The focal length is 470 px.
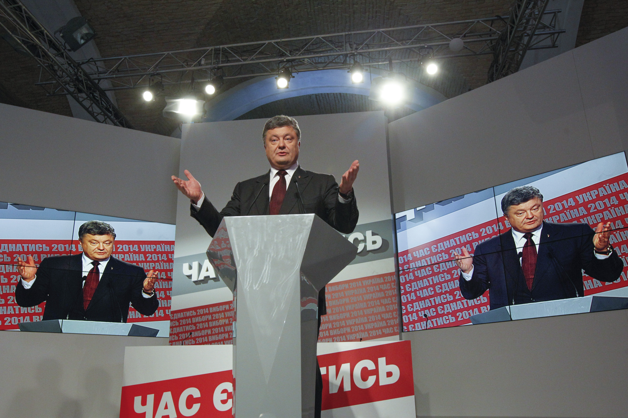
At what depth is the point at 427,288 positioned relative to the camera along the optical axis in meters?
4.62

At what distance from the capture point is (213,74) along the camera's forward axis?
251 inches

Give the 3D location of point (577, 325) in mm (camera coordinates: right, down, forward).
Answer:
(2059, 912, 3701)

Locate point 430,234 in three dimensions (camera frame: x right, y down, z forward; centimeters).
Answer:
(117, 25, 474)

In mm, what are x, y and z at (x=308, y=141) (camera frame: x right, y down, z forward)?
(-60, -740, 5227)

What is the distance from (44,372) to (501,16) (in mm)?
6393

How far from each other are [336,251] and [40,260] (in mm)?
4156

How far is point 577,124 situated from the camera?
406cm

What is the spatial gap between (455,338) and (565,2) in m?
4.39

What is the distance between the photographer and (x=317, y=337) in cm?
129

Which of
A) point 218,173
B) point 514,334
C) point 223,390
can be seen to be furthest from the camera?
point 218,173

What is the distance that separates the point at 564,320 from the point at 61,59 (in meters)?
6.43

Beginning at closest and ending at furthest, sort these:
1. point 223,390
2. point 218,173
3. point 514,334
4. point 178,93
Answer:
point 223,390
point 514,334
point 218,173
point 178,93

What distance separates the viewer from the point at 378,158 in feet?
16.5

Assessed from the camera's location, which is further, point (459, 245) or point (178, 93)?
point (178, 93)

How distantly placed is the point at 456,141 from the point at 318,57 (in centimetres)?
269

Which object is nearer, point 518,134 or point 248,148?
point 518,134

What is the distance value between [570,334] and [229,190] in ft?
11.3

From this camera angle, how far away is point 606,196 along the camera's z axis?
374 cm

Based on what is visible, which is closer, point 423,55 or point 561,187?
point 561,187

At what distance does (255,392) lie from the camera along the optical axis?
112cm

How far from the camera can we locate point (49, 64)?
242 inches

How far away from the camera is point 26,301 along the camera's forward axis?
4324mm
